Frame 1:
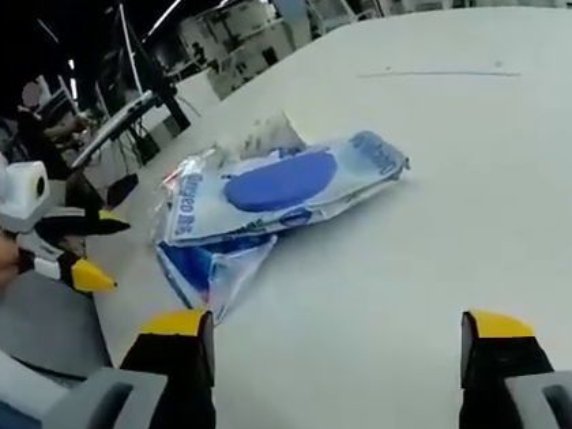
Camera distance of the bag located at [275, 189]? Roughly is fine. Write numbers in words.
twenty-five centimetres

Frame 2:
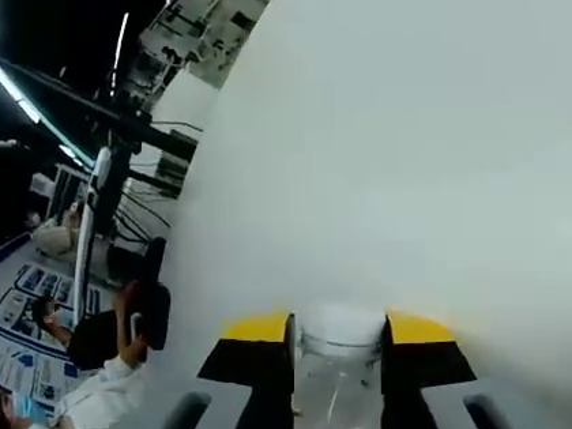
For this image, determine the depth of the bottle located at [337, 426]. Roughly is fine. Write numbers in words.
twelve centimetres

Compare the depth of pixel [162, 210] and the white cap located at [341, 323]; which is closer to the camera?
the white cap located at [341, 323]

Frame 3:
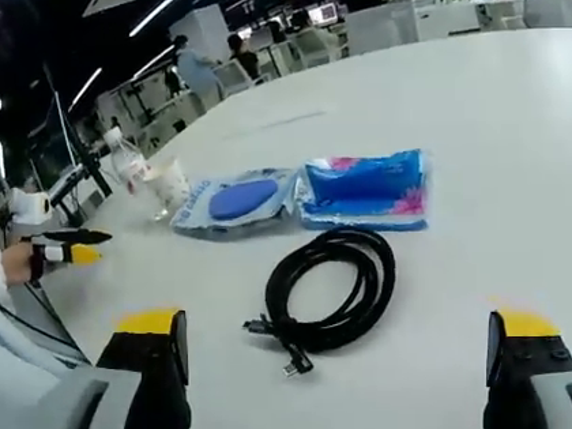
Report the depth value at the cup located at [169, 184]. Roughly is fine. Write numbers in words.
forty-one centimetres

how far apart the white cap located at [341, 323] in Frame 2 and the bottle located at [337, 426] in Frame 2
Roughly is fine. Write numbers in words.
eight centimetres

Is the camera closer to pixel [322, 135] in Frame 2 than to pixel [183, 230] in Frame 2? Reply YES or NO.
YES

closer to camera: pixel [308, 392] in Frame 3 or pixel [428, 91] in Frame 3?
pixel [308, 392] in Frame 3

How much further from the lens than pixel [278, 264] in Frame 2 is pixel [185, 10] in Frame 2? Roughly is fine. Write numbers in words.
three hundred sixty-one centimetres

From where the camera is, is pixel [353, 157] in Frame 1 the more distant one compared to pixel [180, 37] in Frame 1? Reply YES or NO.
NO

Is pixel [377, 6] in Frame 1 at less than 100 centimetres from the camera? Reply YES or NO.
NO

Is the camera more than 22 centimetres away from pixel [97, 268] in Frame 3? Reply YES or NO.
YES

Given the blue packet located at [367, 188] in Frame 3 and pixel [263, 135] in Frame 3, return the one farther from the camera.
pixel [263, 135] in Frame 3

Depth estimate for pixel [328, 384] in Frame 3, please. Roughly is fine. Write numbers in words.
sixteen centimetres

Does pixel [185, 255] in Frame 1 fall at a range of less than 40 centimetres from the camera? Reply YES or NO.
YES

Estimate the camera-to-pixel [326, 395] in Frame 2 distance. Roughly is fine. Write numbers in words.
thirteen centimetres

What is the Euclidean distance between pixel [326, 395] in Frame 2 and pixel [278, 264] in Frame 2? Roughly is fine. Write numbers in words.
nine centimetres

